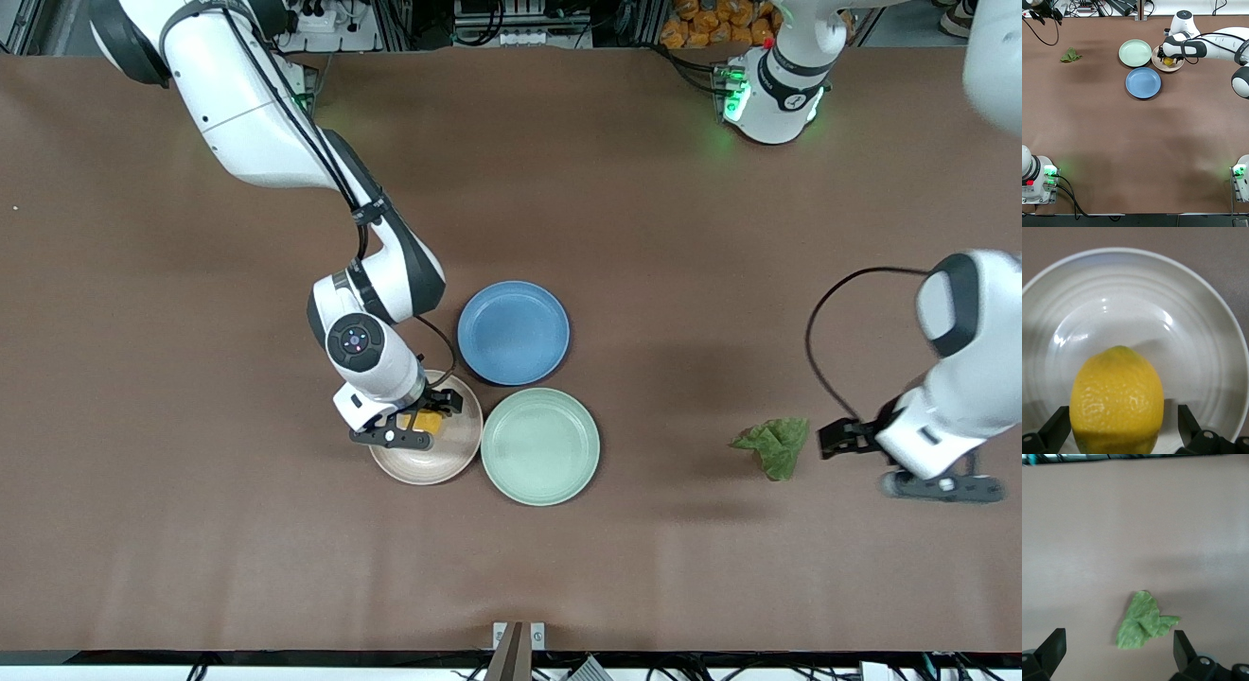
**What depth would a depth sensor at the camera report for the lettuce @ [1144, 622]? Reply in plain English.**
Approximately 0.342 m.

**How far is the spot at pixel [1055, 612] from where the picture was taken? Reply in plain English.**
It's about 0.353 m away.

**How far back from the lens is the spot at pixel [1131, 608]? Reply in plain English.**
Its depth is about 0.350 m.

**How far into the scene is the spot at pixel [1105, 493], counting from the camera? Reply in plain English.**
The camera is 0.361 m from the spot at pixel [1105, 493].

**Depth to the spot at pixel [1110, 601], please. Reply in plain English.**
Roughly 0.359 m.

